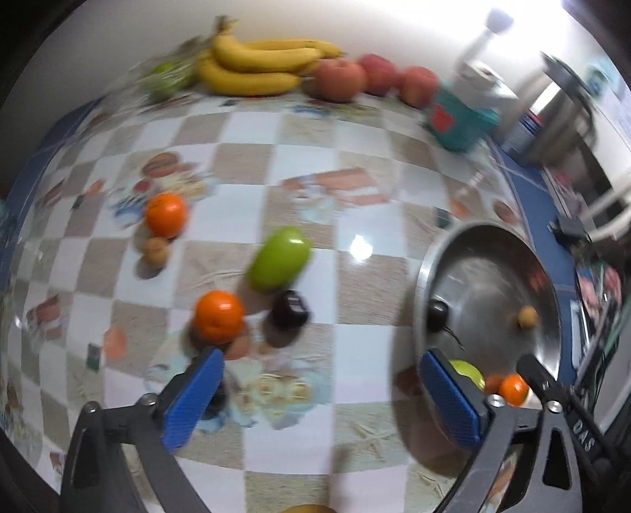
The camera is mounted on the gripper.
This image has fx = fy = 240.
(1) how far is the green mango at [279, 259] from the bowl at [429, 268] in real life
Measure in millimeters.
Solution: Around 112 millimeters.
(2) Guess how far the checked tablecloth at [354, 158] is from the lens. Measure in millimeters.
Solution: I'd say 240 millimeters.
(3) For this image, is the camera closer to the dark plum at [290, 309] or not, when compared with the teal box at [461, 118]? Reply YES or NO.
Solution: YES
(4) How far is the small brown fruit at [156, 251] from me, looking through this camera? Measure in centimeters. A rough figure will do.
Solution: 16 centimeters from the camera.
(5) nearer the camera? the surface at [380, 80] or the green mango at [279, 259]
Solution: The green mango at [279, 259].
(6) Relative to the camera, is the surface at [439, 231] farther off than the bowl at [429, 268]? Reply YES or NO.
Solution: YES
